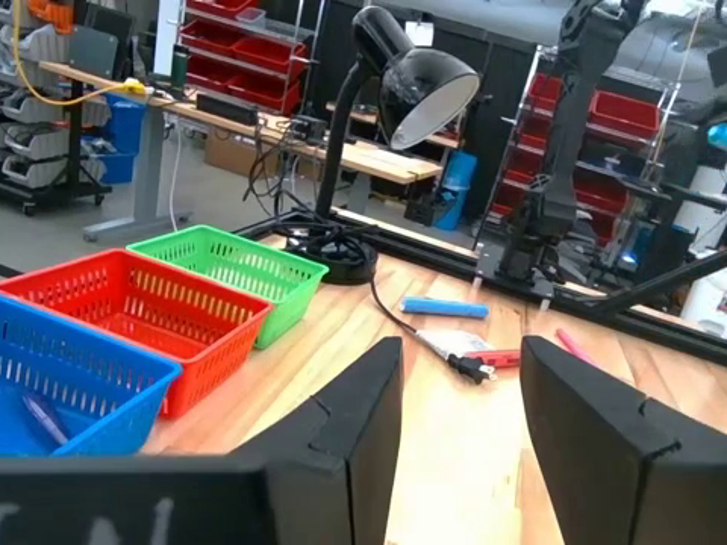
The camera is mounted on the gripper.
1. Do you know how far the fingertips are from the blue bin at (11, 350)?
about 0.347 metres
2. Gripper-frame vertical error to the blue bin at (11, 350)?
down: 0.098 metres
